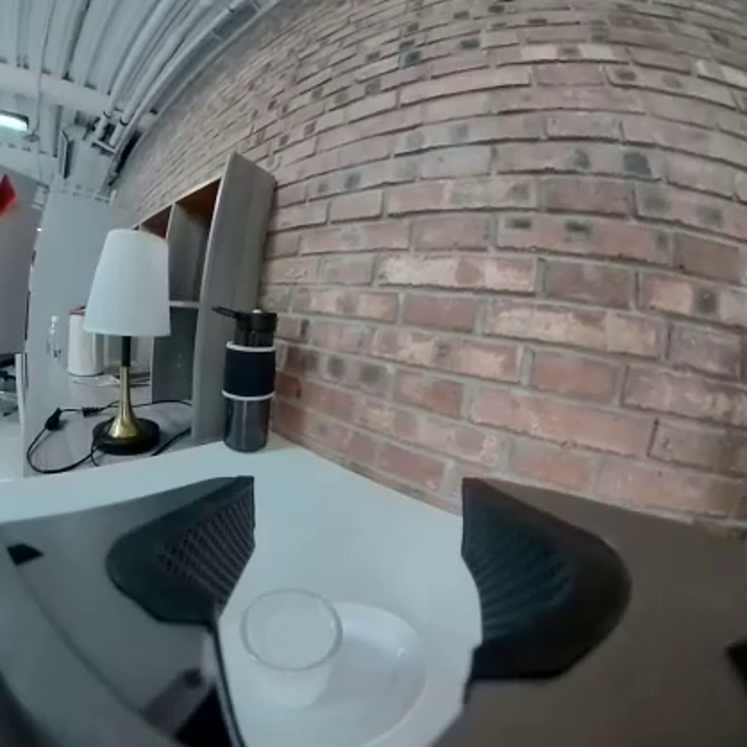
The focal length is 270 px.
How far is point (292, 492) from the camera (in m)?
0.369
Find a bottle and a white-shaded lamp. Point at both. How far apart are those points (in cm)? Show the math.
Bottle: pixel (249, 361), depth ~ 43.3 cm
White-shaded lamp: pixel (131, 283), depth ~ 35.9 cm
Gap across the image ~ 22.3 cm
Depth gap = 43.3 - 35.9 = 7.4 cm
Distance = sqrt(gap across the image**2 + depth gap**2) = sqrt(22.3**2 + 7.4**2) = 23.5 cm
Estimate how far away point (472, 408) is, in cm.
34.4
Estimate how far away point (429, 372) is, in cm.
38.0
